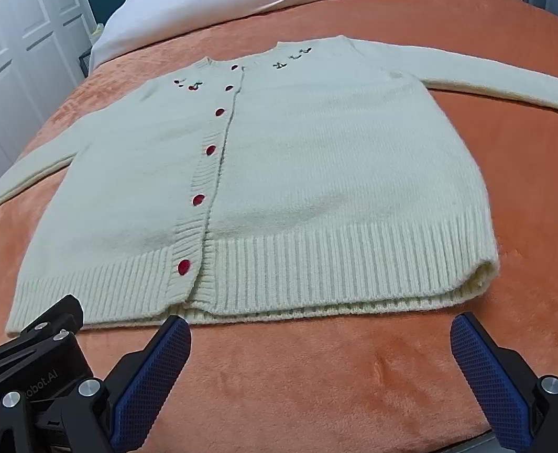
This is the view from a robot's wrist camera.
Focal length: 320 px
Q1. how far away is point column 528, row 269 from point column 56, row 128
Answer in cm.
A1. 83.4

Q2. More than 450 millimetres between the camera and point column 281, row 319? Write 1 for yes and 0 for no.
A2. 0

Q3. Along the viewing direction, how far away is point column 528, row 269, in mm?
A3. 176

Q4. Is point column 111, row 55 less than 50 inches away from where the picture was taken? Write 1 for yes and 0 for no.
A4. 1

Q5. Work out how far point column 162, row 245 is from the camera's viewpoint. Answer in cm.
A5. 25.4

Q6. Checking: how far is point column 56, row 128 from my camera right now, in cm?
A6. 59.2

